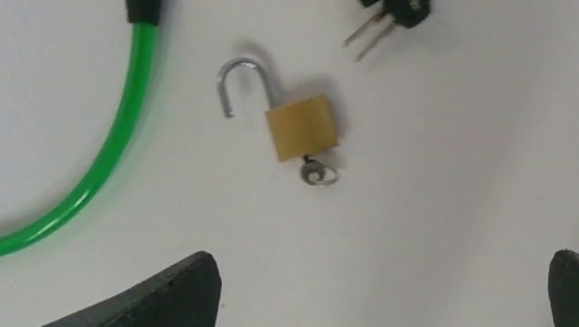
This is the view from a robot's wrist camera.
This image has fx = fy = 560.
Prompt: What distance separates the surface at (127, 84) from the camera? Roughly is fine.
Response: about 35 cm

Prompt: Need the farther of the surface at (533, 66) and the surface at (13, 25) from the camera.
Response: the surface at (13, 25)

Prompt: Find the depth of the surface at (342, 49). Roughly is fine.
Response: about 33 cm

